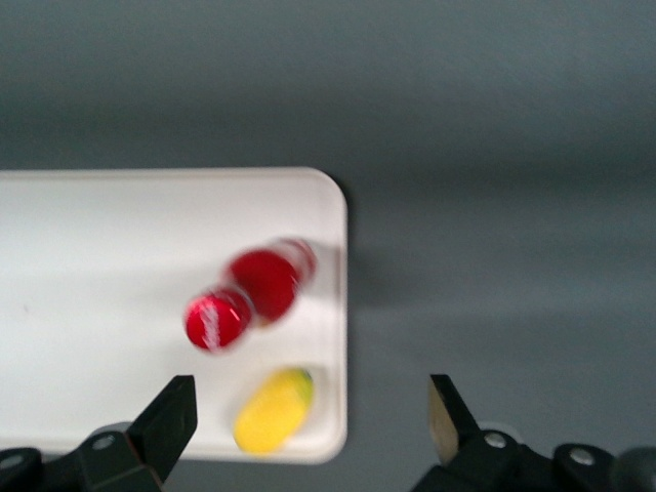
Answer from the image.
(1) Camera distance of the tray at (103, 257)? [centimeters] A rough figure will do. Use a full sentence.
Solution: The tray at (103, 257) has a depth from the camera of 36 centimeters.
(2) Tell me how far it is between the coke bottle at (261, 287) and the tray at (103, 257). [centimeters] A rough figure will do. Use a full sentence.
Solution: A straight line from the coke bottle at (261, 287) to the tray at (103, 257) would be 21 centimeters long.
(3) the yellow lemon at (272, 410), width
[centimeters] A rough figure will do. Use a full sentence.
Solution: From the image, the width of the yellow lemon at (272, 410) is estimated at 5 centimeters.
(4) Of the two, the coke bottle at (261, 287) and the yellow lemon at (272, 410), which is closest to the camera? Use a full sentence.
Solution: Comparing how far the coke bottle at (261, 287) and the yellow lemon at (272, 410) are from the camera, the nearer is the coke bottle.
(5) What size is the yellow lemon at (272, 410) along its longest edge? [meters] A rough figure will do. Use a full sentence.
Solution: Based on the photo, the length of the yellow lemon at (272, 410) is estimated at 0.08 meters.
